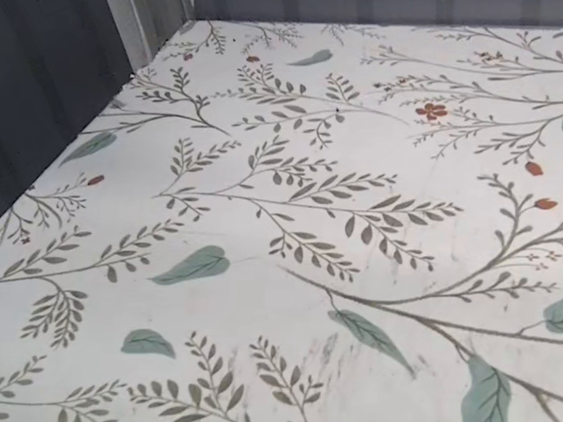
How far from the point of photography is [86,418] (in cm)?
20.4

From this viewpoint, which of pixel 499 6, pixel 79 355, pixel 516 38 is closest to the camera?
pixel 79 355

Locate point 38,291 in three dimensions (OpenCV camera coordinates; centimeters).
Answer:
(-10.0, 3.3, 25.7)

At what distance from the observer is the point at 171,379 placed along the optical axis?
0.209 metres

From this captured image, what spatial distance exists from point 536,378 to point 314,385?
0.074m

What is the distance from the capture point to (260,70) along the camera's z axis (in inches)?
14.49

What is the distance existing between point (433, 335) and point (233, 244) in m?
0.096

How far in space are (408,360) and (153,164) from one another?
173mm

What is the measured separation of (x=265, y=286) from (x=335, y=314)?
0.033 meters

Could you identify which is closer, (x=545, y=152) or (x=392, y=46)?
(x=545, y=152)

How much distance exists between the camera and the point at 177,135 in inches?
13.00

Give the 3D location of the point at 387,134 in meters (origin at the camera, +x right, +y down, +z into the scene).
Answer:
(0.055, -0.034, 0.298)

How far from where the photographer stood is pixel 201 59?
1.284 ft

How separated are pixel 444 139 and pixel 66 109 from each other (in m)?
0.257

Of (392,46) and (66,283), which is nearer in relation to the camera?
(66,283)

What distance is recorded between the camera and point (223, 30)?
1.382 ft

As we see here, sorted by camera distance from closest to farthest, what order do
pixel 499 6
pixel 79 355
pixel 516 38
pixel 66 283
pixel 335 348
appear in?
pixel 335 348, pixel 79 355, pixel 66 283, pixel 516 38, pixel 499 6

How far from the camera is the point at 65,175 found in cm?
32.0

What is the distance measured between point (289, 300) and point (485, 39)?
21.3cm

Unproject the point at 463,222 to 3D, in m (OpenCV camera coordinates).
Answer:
(0.077, 0.005, 0.240)

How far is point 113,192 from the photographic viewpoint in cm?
30.1

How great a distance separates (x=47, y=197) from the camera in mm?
308

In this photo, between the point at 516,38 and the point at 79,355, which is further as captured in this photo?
the point at 516,38
